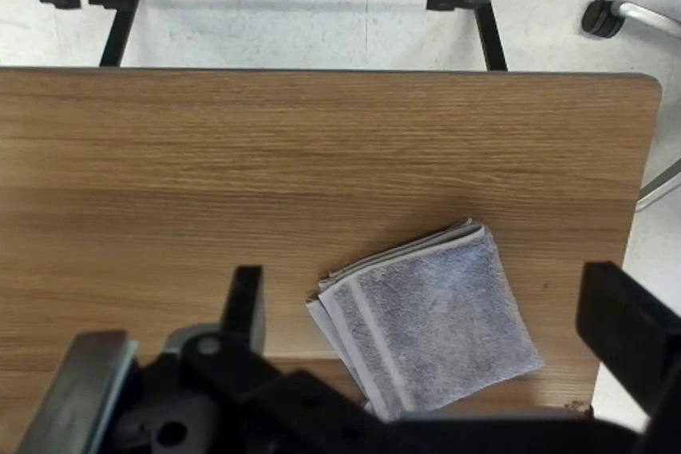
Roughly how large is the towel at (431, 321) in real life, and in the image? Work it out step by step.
True size ≈ 18.0 cm
Opposite edges: (340, 358), (510, 290)
Size in the image = √((510 - 340)² + (358 - 290)²) = 183 px
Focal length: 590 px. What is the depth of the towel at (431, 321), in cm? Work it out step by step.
Depth = focal length × true size / size in the image = 590 × 18.0 / 183 = 58.0 cm
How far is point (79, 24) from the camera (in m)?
1.16
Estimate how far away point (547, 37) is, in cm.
116.1
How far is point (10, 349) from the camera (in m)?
0.60
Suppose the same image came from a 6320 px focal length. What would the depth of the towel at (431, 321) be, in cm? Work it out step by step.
Depth = focal length × true size / size in the image = 6320 × 18.0 / 183 = 621.6 cm
